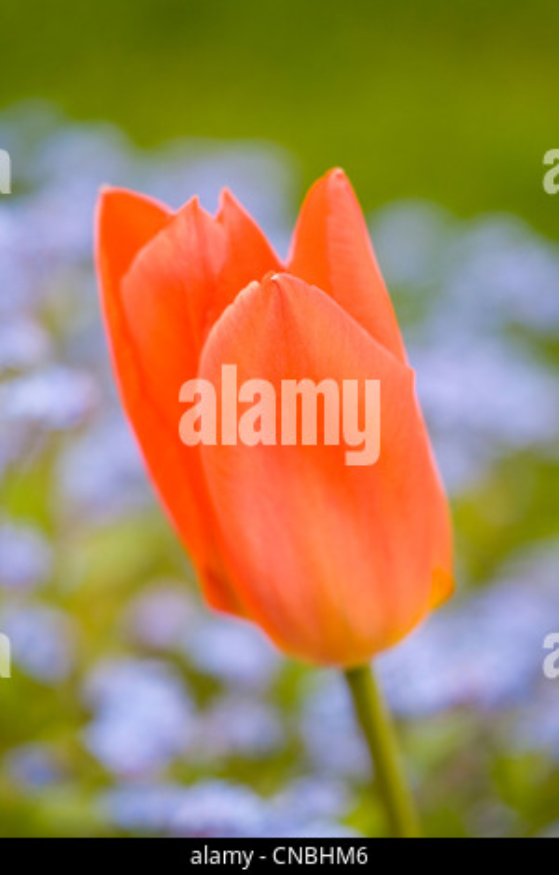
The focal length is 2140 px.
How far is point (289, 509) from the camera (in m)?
0.262
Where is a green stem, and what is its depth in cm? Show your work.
Position in the image: (382, 753)
Edges: (358, 669), (409, 836)
Span in the image = √((409 − 358)² + (836 − 669)²) = 175 px
True span ≈ 2.2 cm
Distance from the camera = focal length × true span / span in the image = 2140 × 2.2 / 175 = 26.9 cm
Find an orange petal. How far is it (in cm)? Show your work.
Position in the image: (172, 336)
Edges: (161, 209), (217, 604)
Span in the image = √((217 − 161)² + (604 − 209)²) = 399 px
True span ≈ 4.9 cm
Distance from the camera = focal length × true span / span in the image = 2140 × 4.9 / 399 = 26.3 cm
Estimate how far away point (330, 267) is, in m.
0.253
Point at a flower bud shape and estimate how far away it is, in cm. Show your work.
Position in the image: (272, 486)
Edges: (187, 203), (381, 650)
Span in the image = √((381 − 187)² + (650 − 203)²) = 487 px
True span ≈ 6.0 cm
Distance from the camera = focal length × true span / span in the image = 2140 × 6.0 / 487 = 26.4 cm
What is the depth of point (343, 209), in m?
0.253
